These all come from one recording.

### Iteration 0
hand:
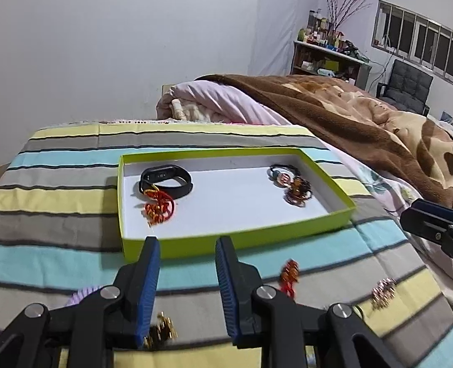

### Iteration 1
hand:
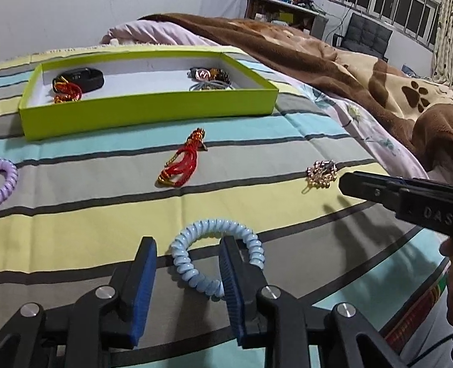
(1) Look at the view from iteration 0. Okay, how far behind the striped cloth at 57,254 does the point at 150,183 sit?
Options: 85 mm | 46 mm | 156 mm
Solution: 85 mm
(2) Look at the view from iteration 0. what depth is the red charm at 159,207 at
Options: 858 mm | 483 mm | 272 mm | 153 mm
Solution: 272 mm
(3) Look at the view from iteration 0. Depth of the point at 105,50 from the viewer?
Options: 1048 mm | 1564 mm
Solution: 1048 mm
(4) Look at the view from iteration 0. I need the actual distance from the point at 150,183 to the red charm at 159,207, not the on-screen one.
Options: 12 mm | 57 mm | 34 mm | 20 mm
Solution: 34 mm
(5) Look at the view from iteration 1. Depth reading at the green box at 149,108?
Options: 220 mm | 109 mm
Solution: 220 mm
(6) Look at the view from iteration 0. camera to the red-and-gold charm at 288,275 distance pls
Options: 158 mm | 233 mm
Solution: 233 mm
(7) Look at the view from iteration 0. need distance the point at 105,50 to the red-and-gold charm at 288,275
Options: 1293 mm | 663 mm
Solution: 1293 mm
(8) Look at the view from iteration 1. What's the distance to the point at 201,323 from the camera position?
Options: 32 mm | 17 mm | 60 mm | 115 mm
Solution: 115 mm
